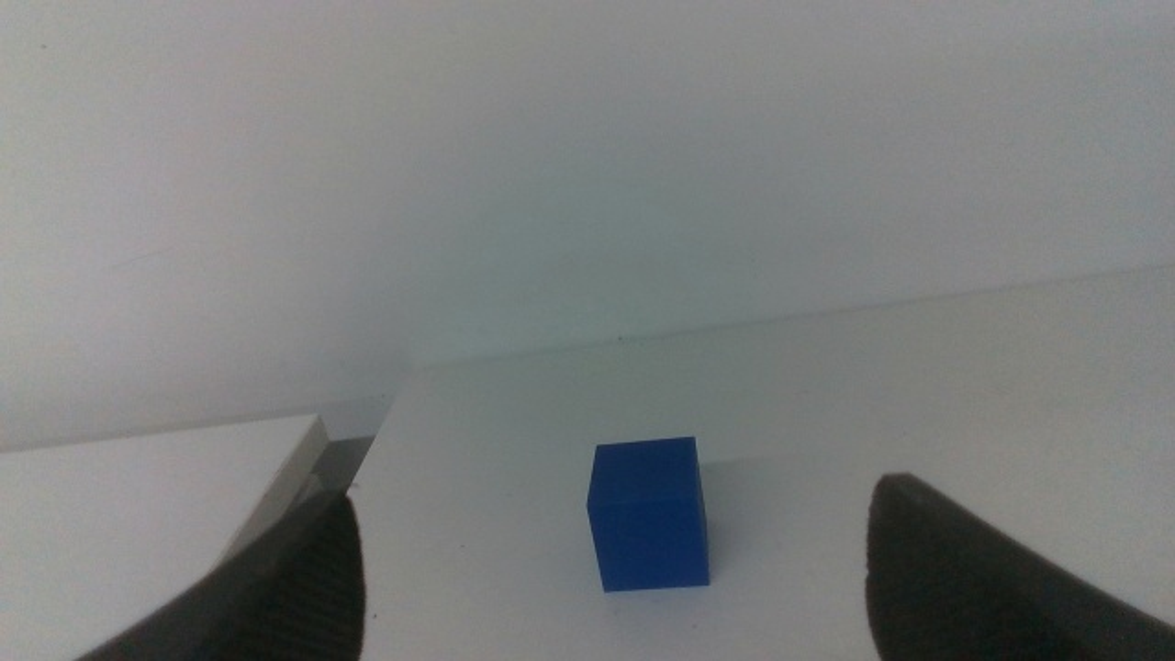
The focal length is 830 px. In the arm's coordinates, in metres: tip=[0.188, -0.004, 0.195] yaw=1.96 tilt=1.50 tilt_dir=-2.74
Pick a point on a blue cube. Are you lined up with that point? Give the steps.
Blue cube: at (647, 515)
Where the gripper would land if lowered vertically: below the image
Error right in the image ≈ 0.003 m
Error up in the image ≈ 0.206 m
Image right, in the arm's axes = (cos(yaw), sin(yaw)) = (cos(1.96), sin(1.96)) = (-0.379, 0.925)
Image up, in the arm's axes = (-sin(yaw), cos(yaw)) = (-0.925, -0.379)
Move = error right × image right + error up × image up = 0.003 × (-0.379, 0.925) + 0.206 × (-0.925, -0.379) = (-0.192, -0.075) m
Goal = tip + move = (0.188, -0.004) + (-0.192, -0.075) = (-0.004, -0.079) m
Length of the move = √((-0.192)² + (-0.075)²) = 0.206 m
Lined up (within 0.02 m)? 0.206 ≥ 0.02, so no
